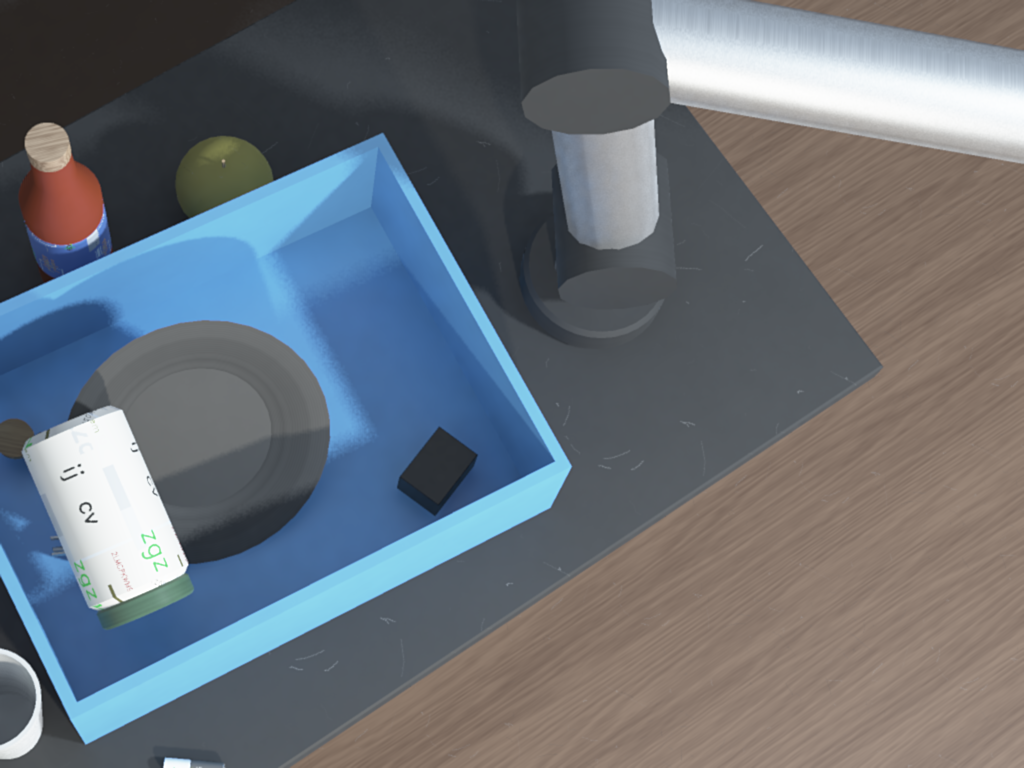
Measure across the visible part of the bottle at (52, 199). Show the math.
Real span ≈ 5.8 cm
Endpoints: (21, 209), (99, 186)
Apparent span = √((99 - 21)² + (209 - 186)²) = 81 px
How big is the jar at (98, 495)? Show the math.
Real span ≈ 14.4 cm
Endpoints: (67, 421), (149, 612)
Apparent span = √((149 - 67)² + (612 - 421)²) = 208 px
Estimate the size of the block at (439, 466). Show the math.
Real span ≈ 5.8 cm
Endpoints: (414, 500), (459, 441)
Apparent span = √((459 - 414)² + (500 - 441)²) = 74 px
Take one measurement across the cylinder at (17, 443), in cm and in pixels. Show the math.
Real span ≈ 3.0 cm
Endpoints: (17, 419), (17, 458)
Apparent span = 458 - 419 = 39 px
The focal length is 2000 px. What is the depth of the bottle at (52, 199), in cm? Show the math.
Distance from the camera = focal length × real span / apparent span = 2000 × 5.8 / 81 = 143.2 cm
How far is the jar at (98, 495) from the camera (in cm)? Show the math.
Distance from the camera = focal length × real span / apparent span = 2000 × 14.4 / 208 = 138.5 cm
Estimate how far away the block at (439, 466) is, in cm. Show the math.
Distance from the camera = focal length × real span / apparent span = 2000 × 5.8 / 74 = 156.8 cm
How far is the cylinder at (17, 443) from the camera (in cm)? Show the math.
Distance from the camera = focal length × real span / apparent span = 2000 × 3.0 / 39 = 153.8 cm
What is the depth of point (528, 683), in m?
2.44
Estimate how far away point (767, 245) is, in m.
1.68
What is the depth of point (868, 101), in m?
1.24
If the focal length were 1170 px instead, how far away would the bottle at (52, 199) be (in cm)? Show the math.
Distance from the camera = focal length × real span / apparent span = 1170 × 5.8 / 81 = 83.8 cm
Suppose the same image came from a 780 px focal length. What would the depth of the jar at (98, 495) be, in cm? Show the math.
Distance from the camera = focal length × real span / apparent span = 780 × 14.4 / 208 = 54.0 cm
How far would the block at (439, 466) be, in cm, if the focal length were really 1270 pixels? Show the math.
Distance from the camera = focal length × real span / apparent span = 1270 × 5.8 / 74 = 99.5 cm
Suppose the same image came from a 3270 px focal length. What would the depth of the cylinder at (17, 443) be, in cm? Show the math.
Distance from the camera = focal length × real span / apparent span = 3270 × 3.0 / 39 = 251.5 cm
